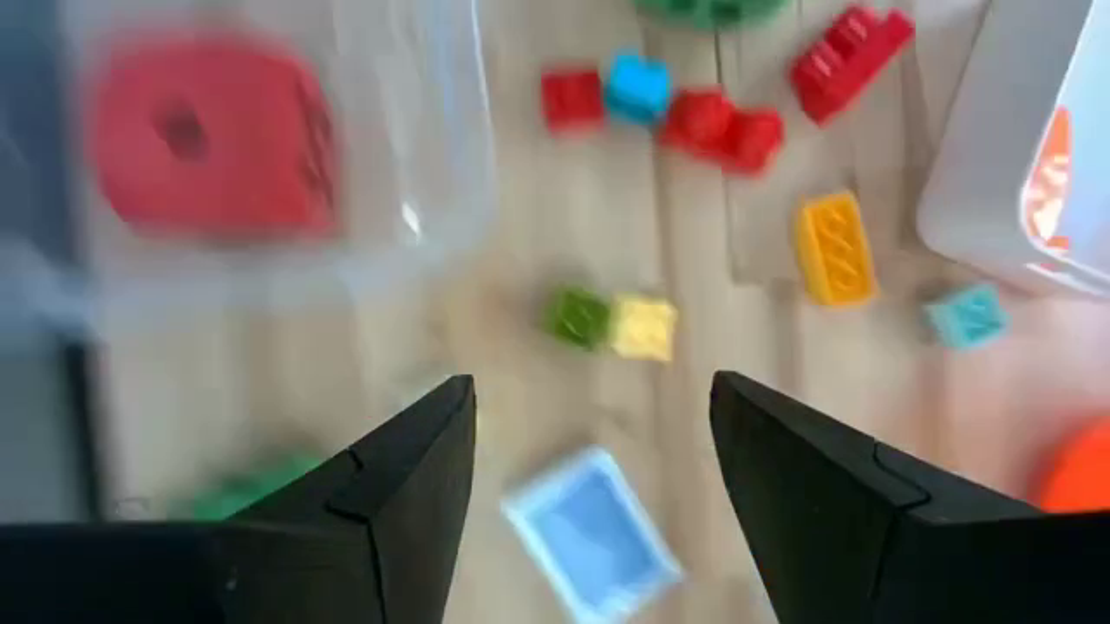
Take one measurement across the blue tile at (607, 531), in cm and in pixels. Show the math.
Real size ≈ 6.7 cm
Edge pixels: (543, 571), (643, 510)
Size in pixels = √((643 - 543)² + (571 - 510)²) = 117 px
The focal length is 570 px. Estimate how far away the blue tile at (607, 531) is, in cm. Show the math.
Distance = focal length · real size / size in pixels = 570 · 6.7 / 117 = 32.6 cm
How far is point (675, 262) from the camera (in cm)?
34.1
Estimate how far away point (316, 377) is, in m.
0.32
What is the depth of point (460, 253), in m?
0.33
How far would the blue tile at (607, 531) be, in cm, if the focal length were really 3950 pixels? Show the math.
Distance = focal length · real size / size in pixels = 3950 · 6.7 / 117 = 226.2 cm
